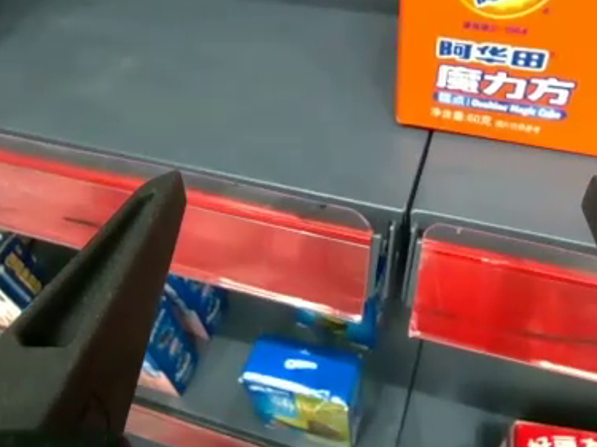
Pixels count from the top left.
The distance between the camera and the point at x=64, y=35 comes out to 0.297 meters.
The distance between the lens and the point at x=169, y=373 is 0.530 meters.
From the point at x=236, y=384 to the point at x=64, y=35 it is 0.378 meters.
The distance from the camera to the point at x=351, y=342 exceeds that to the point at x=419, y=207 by 0.352 meters.
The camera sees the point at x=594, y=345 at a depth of 0.174 meters.
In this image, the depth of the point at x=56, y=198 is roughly 0.243 meters.
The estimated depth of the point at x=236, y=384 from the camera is 0.552 meters.
